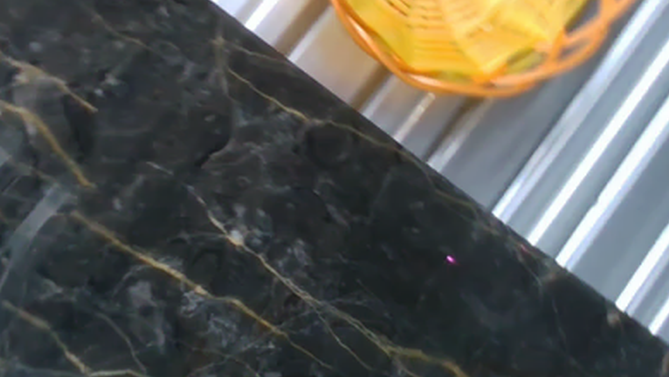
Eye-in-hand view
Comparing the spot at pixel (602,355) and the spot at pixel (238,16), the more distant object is the spot at pixel (602,355).
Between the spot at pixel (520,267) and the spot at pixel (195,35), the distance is 175 millimetres.
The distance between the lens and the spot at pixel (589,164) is 366 millimetres.
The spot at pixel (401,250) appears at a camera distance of 333 millimetres.
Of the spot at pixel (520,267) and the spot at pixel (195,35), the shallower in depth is the spot at pixel (195,35).
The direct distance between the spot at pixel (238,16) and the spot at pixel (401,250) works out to 119 millimetres.
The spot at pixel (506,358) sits 355 millimetres from the camera.
